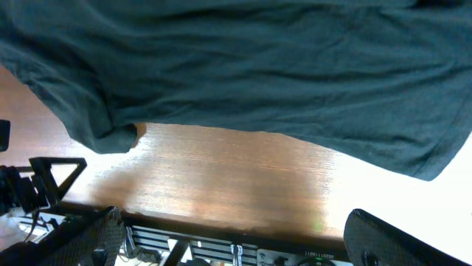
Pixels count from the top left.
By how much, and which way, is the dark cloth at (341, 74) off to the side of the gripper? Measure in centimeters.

Right 12.9 centimeters.

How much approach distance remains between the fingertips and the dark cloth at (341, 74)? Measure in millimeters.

220 millimeters.

